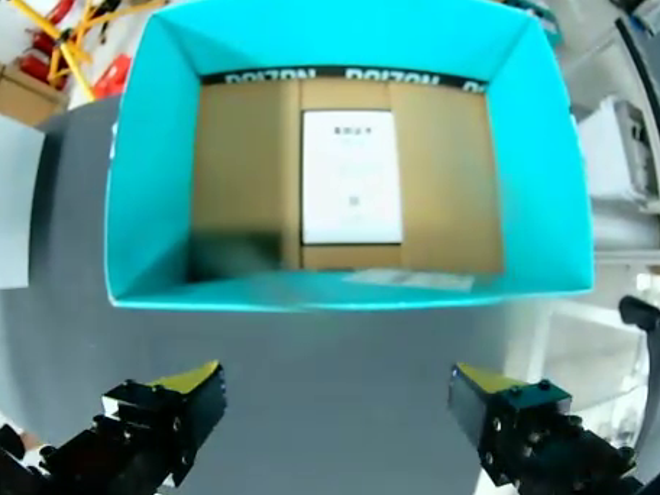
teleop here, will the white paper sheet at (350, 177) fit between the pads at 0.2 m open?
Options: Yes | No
Yes

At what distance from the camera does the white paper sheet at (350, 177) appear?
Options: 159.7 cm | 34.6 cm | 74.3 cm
34.6 cm

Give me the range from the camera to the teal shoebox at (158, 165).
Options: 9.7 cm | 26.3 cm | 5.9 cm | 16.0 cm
26.3 cm

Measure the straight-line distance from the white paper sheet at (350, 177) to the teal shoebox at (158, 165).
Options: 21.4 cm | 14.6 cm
21.4 cm

